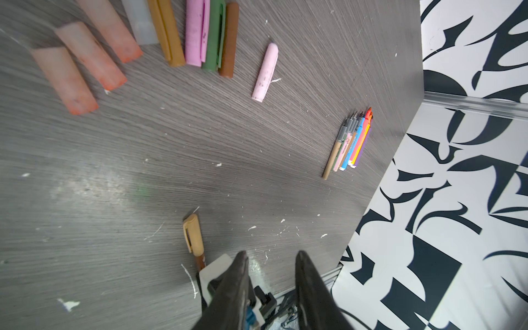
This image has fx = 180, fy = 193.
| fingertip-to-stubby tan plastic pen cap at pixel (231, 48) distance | 167 mm |
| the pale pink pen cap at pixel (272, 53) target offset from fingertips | 4 mm right; 93 mm up; 168 mm forward |
